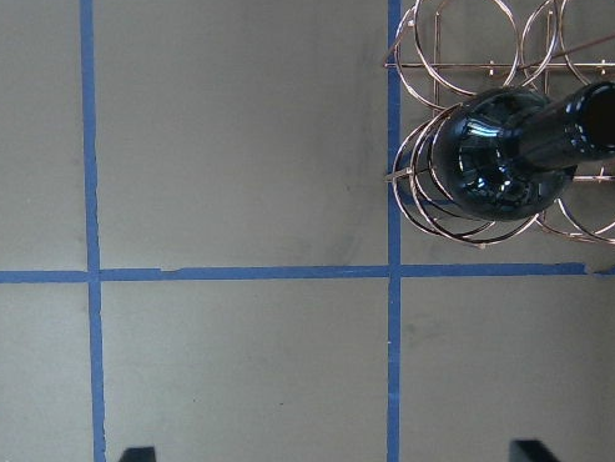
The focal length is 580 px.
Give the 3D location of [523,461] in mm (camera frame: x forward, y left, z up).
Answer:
(137, -51, -55)

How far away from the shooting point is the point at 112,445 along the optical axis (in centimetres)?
47.4

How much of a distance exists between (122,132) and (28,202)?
9.6cm

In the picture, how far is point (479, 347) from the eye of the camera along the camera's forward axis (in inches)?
18.66

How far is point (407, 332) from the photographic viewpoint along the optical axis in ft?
1.549

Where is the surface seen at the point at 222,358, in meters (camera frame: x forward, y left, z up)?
(0.471, 0.070, -0.105)

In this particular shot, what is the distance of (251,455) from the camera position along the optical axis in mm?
477

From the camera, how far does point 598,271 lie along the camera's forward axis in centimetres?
47.1

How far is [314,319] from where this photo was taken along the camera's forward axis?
18.51 inches

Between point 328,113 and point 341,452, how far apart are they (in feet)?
0.914

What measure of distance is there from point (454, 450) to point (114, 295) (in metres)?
0.309

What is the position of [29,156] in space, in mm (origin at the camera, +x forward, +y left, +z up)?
(457, 223, 60)

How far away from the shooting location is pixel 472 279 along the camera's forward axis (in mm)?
470

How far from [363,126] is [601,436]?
32.3 cm

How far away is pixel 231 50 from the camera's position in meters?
0.455

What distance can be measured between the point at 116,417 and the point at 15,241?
16.7cm

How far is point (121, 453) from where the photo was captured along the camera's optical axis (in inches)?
18.69

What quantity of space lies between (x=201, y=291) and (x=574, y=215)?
0.306 metres
